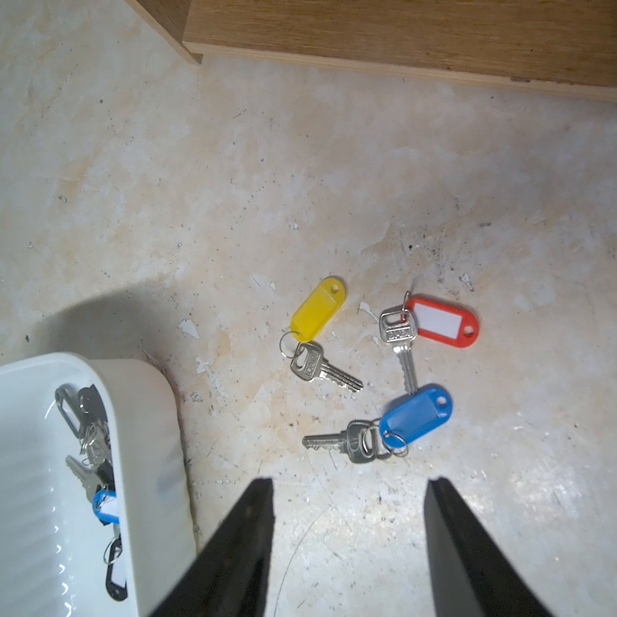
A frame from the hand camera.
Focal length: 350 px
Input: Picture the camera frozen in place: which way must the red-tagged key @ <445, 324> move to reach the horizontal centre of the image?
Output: left
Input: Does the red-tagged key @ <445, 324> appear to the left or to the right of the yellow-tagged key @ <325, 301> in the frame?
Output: right
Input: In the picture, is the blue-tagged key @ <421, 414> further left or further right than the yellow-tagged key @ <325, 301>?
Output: right
